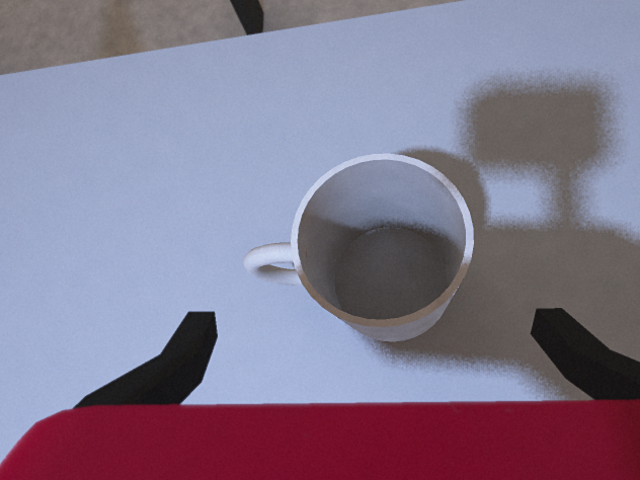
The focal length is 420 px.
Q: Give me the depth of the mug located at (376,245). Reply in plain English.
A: About 27.4 cm from the camera.
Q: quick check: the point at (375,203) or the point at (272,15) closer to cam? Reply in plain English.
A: Going with the point at (375,203).
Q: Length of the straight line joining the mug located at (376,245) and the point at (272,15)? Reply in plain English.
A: They're about 144.7 cm apart.
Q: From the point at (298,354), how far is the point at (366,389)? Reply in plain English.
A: Around 4.8 cm.
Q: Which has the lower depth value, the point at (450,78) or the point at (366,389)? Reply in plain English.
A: It's the point at (366,389).
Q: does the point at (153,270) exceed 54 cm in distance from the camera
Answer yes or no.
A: no
